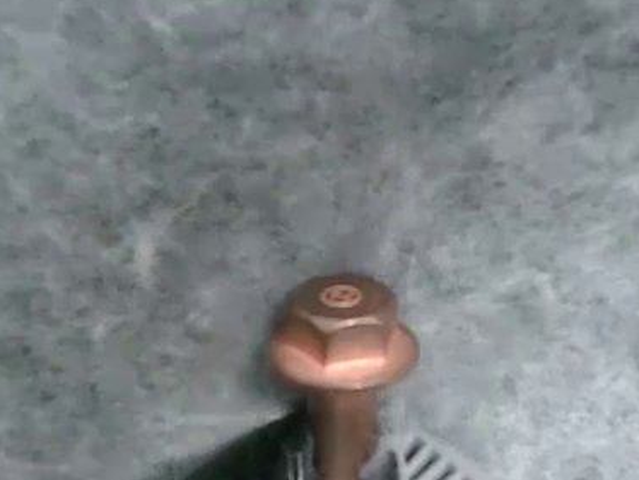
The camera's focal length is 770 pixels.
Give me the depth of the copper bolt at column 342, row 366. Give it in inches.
Around 3.9 inches
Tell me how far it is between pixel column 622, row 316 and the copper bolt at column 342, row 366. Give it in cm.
Around 4.5 centimeters
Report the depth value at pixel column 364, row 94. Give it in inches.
Around 3.9 inches
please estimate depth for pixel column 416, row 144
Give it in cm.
Around 10.2 centimeters
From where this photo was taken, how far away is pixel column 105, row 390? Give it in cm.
Around 11.6 centimeters
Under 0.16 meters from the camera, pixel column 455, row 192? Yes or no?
Yes
